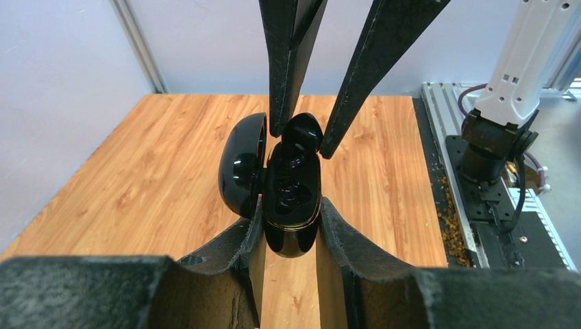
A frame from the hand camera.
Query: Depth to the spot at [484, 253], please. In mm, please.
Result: ~420 mm
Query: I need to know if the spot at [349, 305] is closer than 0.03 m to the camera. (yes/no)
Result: no
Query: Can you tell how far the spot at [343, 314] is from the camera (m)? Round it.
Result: ~0.07 m
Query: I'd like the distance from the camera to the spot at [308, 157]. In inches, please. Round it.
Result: ~5 in
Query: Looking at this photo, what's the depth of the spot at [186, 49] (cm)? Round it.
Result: ~77 cm
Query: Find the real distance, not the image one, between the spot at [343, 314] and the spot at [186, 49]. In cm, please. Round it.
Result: ~84 cm
